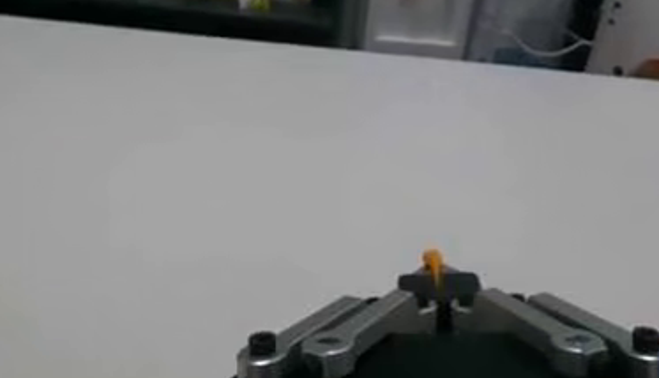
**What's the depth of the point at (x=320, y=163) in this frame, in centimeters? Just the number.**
43.4

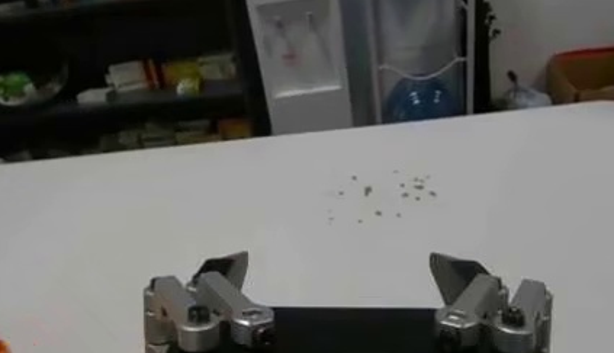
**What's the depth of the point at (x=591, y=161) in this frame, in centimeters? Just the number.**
50.2

